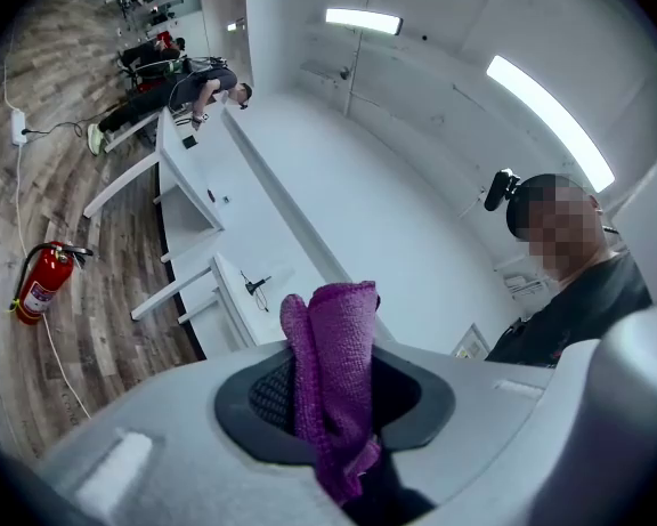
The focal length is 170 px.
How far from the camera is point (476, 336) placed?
1.312 meters

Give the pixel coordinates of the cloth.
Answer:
(337, 365)

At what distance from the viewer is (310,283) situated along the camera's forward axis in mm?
1462

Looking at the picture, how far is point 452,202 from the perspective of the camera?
169.7 cm

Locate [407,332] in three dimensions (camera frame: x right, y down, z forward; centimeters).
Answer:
(63.3, 56.3, 127.4)

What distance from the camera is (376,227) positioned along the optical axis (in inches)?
61.60

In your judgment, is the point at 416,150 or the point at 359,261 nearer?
the point at 359,261

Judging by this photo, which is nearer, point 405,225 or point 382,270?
point 382,270

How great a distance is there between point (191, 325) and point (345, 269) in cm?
140.8

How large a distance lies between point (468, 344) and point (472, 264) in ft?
2.713

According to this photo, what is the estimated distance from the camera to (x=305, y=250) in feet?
5.109

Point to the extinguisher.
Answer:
[40,285]

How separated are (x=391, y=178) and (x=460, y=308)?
155.8cm

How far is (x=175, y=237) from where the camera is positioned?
1452mm

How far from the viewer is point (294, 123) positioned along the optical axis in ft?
6.610

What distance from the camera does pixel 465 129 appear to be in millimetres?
1234

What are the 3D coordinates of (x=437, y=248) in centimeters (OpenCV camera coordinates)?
(108.9, -14.0, 156.1)

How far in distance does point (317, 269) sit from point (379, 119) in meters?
2.140

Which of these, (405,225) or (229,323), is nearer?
(229,323)
